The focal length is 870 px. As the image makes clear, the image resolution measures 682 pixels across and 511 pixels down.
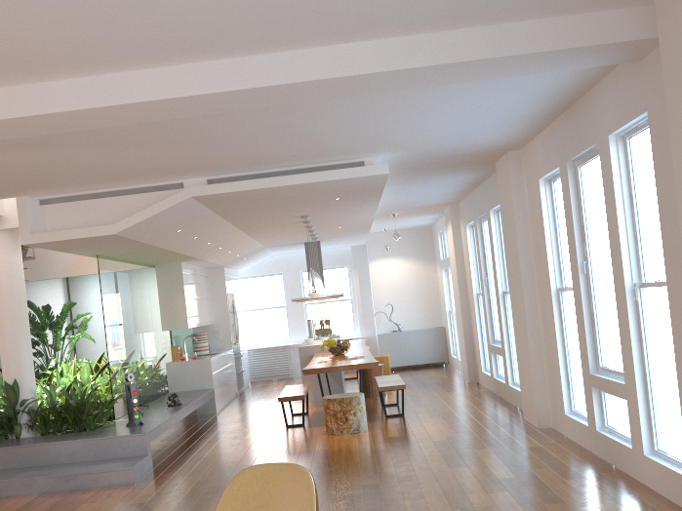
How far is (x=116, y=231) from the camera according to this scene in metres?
7.80

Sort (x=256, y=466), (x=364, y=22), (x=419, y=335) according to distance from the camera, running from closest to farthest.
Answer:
(x=256, y=466), (x=364, y=22), (x=419, y=335)

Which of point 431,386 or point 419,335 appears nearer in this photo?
point 431,386

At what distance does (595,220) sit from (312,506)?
12.6 feet

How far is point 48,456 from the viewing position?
8.20 metres

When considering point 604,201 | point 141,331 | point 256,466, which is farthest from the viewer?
point 141,331

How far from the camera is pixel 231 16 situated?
13.3 ft

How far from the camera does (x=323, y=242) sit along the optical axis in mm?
15550

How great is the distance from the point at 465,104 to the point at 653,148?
1476 millimetres

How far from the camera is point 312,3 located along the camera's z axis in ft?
13.2

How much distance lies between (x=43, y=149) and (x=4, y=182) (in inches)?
50.9

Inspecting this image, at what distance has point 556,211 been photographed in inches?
310

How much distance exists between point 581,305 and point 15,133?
442 centimetres

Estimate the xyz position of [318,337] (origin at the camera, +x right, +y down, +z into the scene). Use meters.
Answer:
(-0.39, 1.42, 14.86)

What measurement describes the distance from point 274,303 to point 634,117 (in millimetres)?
12977

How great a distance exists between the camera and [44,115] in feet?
15.5

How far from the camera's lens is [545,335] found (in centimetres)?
828

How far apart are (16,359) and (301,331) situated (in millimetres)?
9154

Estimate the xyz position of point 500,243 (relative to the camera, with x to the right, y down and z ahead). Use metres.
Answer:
(1.91, -0.14, 10.58)

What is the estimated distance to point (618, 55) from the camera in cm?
496

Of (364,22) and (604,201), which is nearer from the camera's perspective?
(364,22)

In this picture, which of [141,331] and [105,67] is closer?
[105,67]

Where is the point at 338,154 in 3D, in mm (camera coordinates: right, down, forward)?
(-29, -875, 7591)
